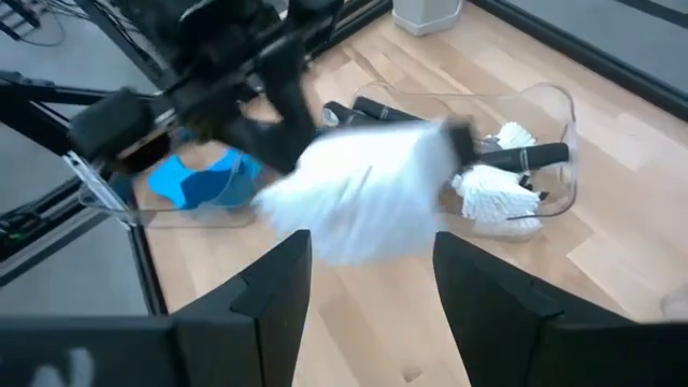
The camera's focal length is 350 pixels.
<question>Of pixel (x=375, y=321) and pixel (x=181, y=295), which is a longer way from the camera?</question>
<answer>pixel (x=181, y=295)</answer>
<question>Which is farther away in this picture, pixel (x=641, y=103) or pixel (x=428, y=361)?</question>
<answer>pixel (x=641, y=103)</answer>
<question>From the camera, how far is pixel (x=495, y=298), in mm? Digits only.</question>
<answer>73</answer>
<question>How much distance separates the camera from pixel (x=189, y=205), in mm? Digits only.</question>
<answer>522</answer>
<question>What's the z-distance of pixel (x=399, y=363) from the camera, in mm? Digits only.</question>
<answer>393</answer>
